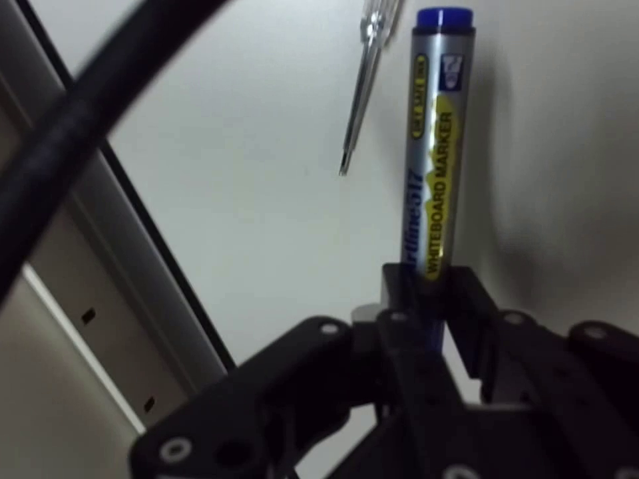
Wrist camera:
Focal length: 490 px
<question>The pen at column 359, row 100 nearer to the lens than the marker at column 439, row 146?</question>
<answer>No.</answer>
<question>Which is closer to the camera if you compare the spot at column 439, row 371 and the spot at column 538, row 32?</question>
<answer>spot at column 439, row 371</answer>
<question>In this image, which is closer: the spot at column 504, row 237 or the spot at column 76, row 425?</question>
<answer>spot at column 504, row 237</answer>
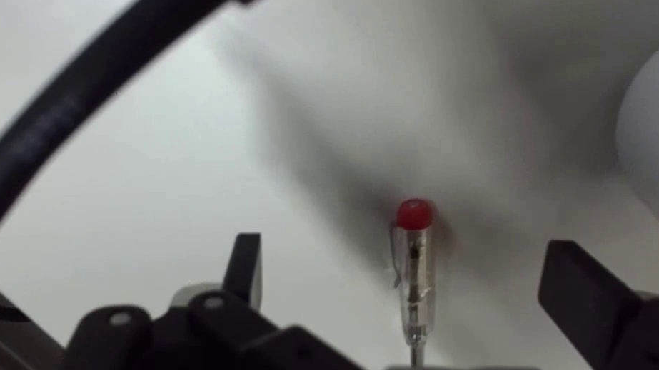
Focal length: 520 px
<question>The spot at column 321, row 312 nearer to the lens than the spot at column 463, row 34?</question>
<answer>No.</answer>
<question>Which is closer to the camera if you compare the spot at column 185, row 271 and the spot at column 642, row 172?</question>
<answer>spot at column 642, row 172</answer>
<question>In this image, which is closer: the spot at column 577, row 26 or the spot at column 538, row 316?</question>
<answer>spot at column 577, row 26</answer>
